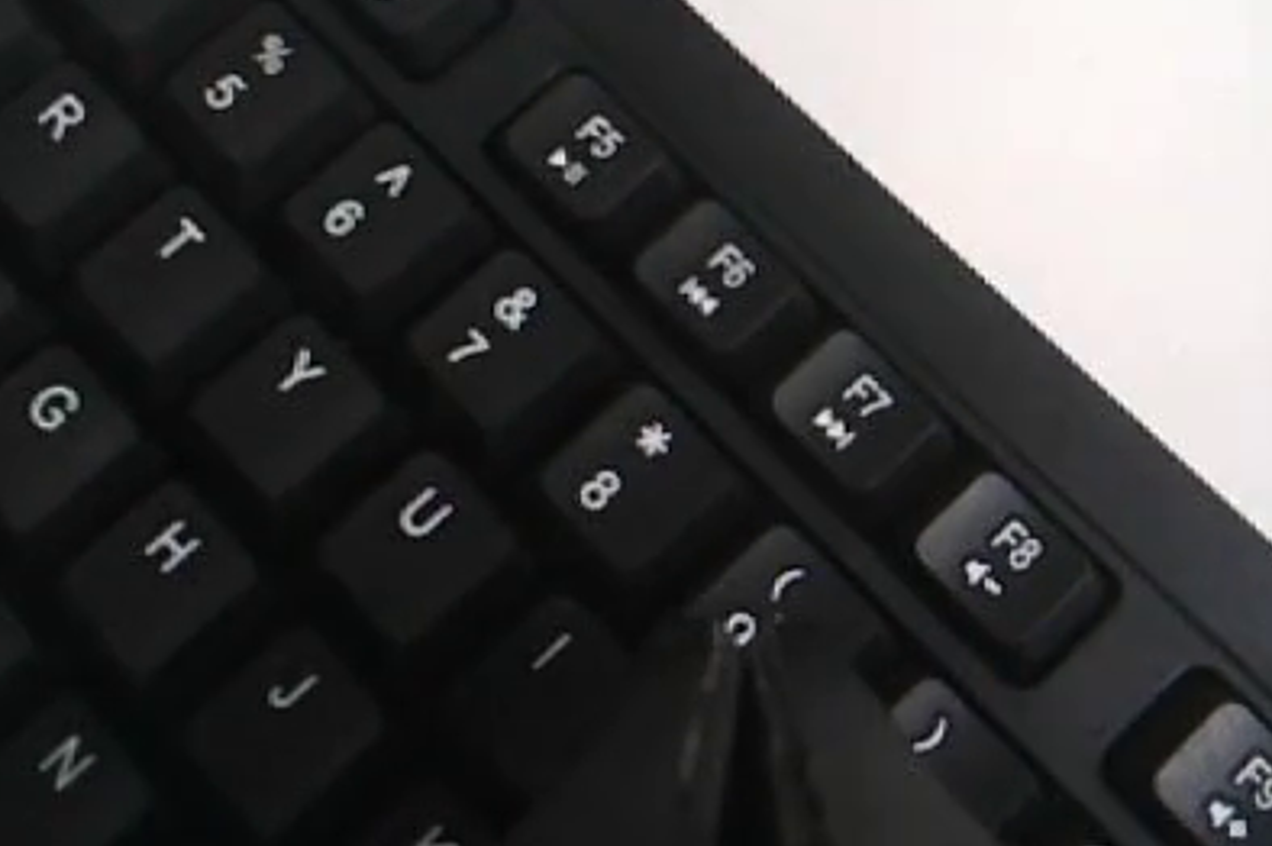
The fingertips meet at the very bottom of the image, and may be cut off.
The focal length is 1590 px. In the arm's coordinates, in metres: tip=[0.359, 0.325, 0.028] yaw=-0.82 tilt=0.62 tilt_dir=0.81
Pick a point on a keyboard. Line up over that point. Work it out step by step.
Keyboard: at (253, 356)
Going straight down, the gripper lands at: (742, 819)
Error right in the image: about -0.047 m
Error up in the image: about 0.042 m
Image right, in the arm's axes = (cos(yaw), sin(yaw)) = (cos(-0.82), sin(-0.82)) = (0.682, -0.731)
Image up, in the arm's axes = (-sin(yaw), cos(yaw)) = (0.731, 0.682)
Move = error right * image right + error up * image up = -0.047 * (0.682, -0.731) + 0.042 * (0.731, 0.682) = (-0.001, 0.063) m
Goal = tip + move = (0.359, 0.325) + (-0.001, 0.063) = (0.358, 0.388) m
Distance to move = sqrt((-0.001)^2 + 0.063^2) = 0.063 m
Lined up before the move (within 0.02 m)? 0.063 >= 0.02, so no
